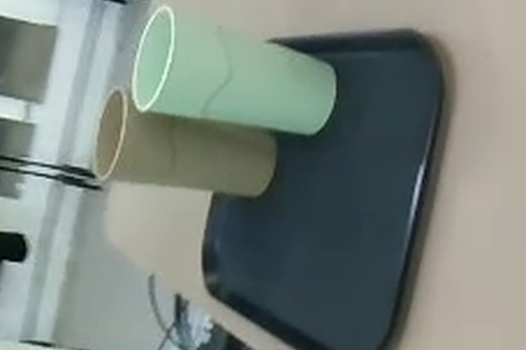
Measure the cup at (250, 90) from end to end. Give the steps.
Actual size ≈ 17.3 cm
Edge pixels: (136, 52), (328, 116)
Size in pixels = √((328 − 136)² + (116 − 52)²) = 202 px
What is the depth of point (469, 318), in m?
0.514
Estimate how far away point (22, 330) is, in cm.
467.7
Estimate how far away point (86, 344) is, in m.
4.201
